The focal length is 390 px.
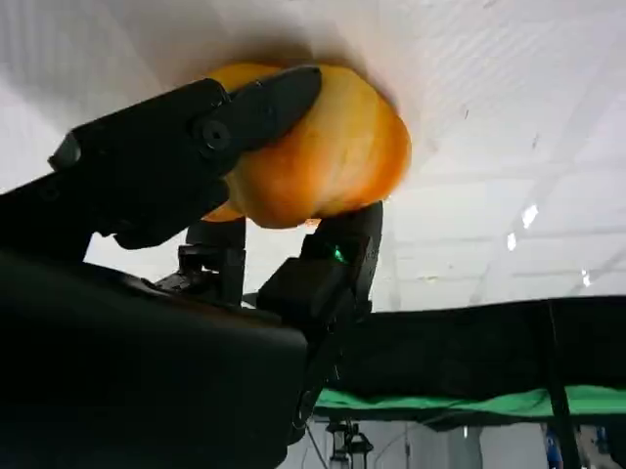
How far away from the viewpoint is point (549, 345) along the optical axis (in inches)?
25.89

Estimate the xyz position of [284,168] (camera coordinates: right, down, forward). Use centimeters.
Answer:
(-0.9, -2.1, 11.7)

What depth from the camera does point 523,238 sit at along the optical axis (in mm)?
276

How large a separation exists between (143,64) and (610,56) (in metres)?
0.168

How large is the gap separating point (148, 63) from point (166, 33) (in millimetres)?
18

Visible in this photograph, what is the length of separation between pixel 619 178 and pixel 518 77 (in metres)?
0.107

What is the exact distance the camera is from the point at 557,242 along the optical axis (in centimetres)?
28.0

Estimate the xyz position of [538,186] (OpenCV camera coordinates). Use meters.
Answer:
(0.125, -0.029, 0.211)

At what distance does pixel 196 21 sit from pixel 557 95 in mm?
137

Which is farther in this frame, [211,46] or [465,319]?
[465,319]

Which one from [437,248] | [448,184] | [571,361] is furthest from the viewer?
[571,361]

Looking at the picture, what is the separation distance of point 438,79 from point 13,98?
17.6 cm

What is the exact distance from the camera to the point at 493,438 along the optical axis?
154.1cm

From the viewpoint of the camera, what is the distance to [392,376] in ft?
2.273

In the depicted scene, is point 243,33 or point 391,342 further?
point 391,342

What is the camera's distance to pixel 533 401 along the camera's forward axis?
672mm

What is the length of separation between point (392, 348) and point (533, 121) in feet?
1.966

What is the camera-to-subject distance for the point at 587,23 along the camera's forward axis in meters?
0.121

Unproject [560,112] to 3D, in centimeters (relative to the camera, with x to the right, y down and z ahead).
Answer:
(10.3, -5.2, 15.8)

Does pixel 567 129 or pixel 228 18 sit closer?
pixel 228 18

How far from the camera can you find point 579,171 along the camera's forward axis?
0.195m

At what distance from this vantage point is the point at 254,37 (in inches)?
5.18

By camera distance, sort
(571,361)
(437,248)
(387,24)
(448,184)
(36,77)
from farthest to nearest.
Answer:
(571,361)
(437,248)
(448,184)
(36,77)
(387,24)
